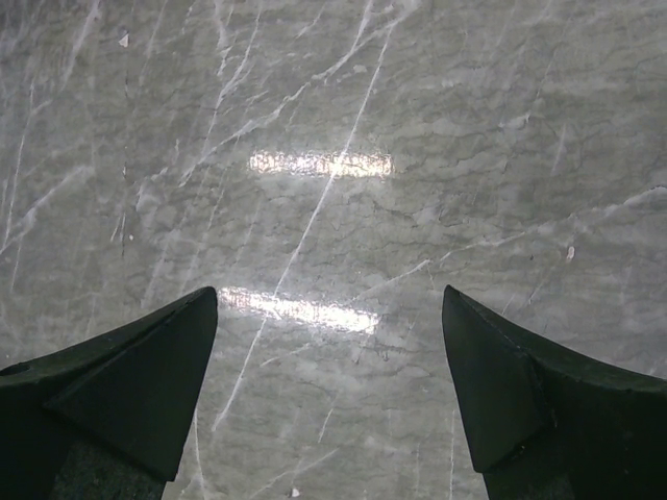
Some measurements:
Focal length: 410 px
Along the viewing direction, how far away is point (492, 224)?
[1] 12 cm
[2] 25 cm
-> 2
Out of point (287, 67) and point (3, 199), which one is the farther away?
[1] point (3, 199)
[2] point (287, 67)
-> 1
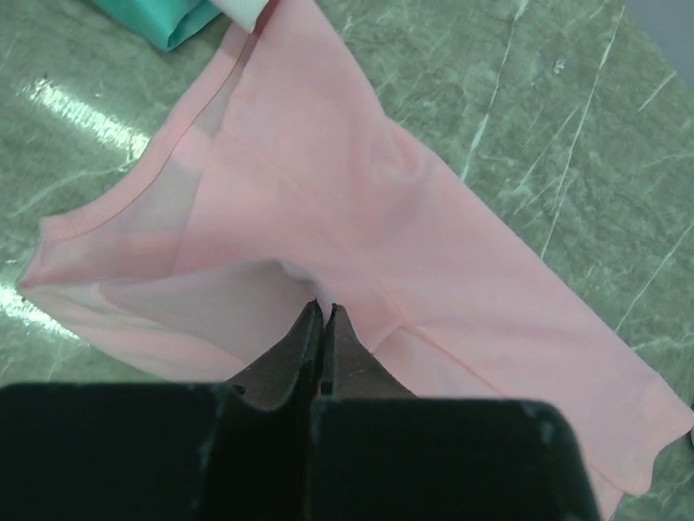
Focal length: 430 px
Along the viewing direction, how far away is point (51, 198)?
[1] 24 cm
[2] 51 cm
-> 1
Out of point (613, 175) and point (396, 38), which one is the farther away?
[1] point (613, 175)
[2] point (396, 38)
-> 1
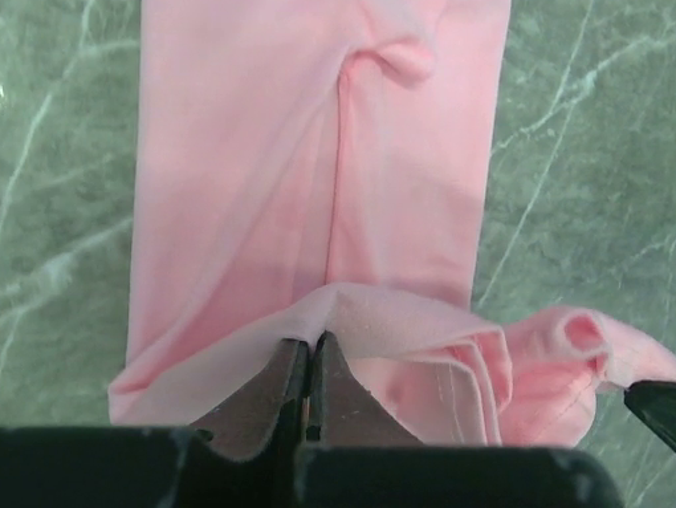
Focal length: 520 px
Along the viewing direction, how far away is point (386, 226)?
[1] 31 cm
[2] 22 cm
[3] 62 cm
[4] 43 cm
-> 1
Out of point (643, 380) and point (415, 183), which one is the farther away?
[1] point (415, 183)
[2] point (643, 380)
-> 1
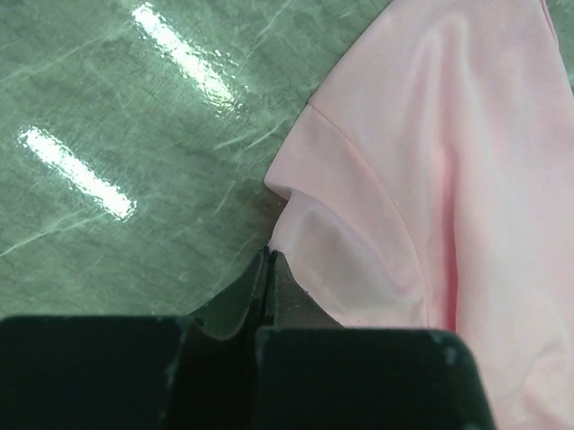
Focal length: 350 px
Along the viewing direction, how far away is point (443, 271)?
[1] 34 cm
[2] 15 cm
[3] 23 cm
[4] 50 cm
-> 3
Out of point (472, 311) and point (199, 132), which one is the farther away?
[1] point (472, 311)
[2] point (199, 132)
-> 1
